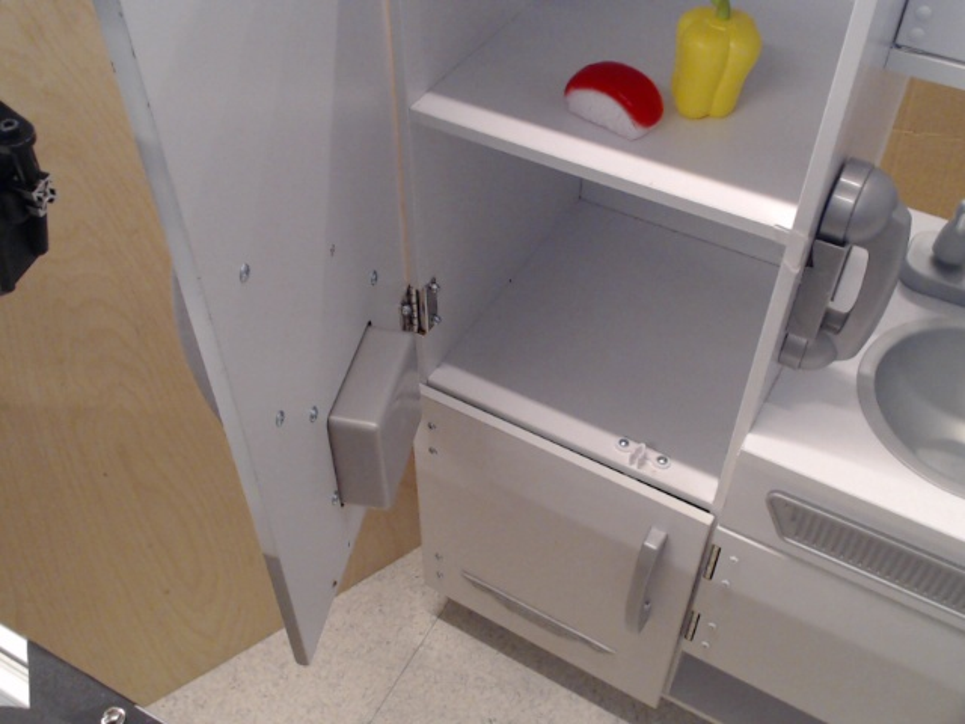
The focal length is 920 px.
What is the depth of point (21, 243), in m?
0.32
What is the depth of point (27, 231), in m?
0.32
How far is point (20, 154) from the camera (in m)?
0.28
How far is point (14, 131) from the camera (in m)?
0.27
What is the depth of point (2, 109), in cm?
27.9
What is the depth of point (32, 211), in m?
0.29
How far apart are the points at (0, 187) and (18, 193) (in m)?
0.005
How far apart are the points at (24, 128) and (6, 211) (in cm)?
3.0
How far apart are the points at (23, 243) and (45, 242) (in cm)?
0.8
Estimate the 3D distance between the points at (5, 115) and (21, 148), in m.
0.01
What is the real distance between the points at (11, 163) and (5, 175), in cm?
0.8
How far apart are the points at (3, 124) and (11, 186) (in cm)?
1.9
